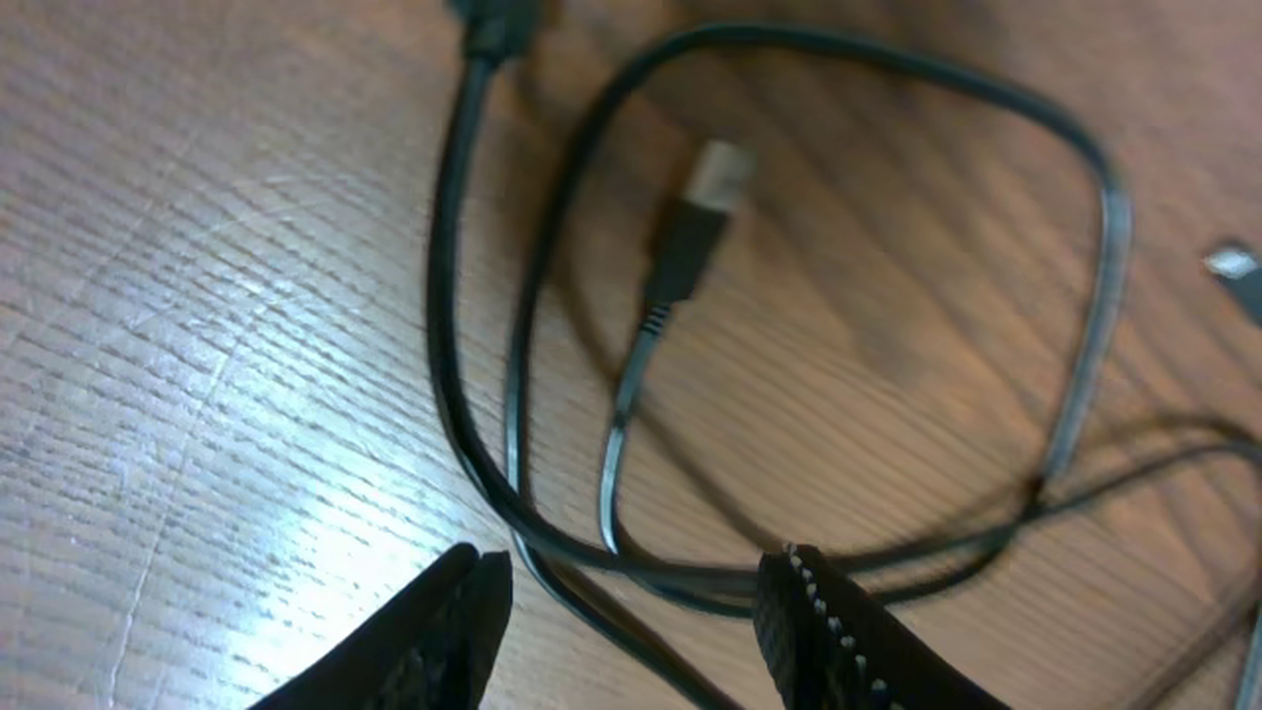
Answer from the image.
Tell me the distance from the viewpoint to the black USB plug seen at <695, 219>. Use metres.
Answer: The depth is 0.135 m.
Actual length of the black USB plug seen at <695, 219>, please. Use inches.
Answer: I'd guess 1.5 in.
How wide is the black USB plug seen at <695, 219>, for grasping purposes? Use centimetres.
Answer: Approximately 1.2 cm.
